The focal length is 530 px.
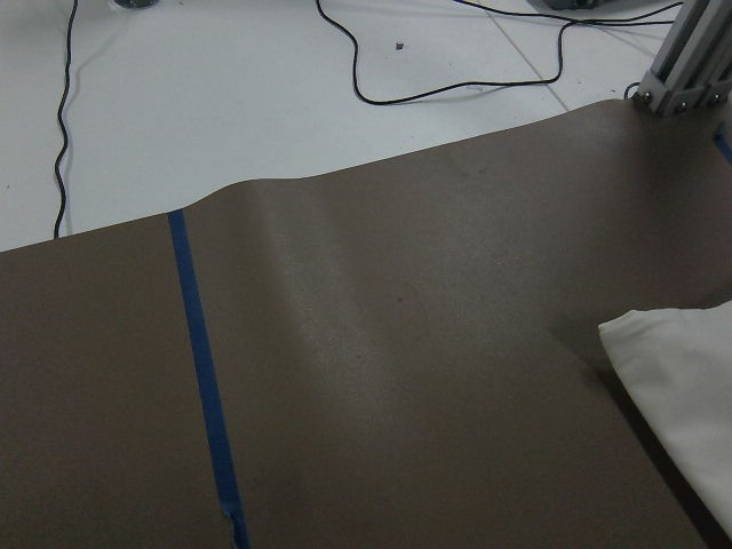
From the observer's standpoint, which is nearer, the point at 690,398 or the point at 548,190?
the point at 690,398

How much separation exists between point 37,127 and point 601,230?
560 millimetres

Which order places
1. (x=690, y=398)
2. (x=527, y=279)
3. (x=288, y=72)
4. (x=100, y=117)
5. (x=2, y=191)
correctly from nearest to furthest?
(x=690, y=398), (x=527, y=279), (x=2, y=191), (x=100, y=117), (x=288, y=72)

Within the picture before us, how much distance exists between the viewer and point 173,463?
0.271 meters

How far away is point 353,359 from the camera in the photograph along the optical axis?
304 mm

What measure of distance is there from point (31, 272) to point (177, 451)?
158 mm

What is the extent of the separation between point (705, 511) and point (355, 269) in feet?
0.739

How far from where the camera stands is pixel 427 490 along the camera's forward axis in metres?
0.265

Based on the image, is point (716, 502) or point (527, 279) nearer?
point (716, 502)

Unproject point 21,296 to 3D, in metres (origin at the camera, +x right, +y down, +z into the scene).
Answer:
(-0.211, 0.012, 0.324)

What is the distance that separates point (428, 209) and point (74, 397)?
9.54 inches

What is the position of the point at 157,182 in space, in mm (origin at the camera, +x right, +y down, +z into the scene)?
(-205, -93, 520)

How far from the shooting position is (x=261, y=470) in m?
0.270

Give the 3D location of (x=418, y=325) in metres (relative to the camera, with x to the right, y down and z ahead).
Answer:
(0.031, 0.028, 0.316)

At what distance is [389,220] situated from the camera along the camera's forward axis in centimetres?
35.9

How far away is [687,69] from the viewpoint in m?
0.378

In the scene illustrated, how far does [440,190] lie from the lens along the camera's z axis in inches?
14.75

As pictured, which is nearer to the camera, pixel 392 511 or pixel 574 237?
pixel 392 511

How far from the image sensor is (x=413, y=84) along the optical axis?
1.987 ft

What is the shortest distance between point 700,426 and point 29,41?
0.781 metres

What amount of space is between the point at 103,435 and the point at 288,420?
97 mm

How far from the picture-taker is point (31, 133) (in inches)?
21.91

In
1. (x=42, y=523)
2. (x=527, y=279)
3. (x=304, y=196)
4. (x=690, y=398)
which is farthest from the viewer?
(x=304, y=196)
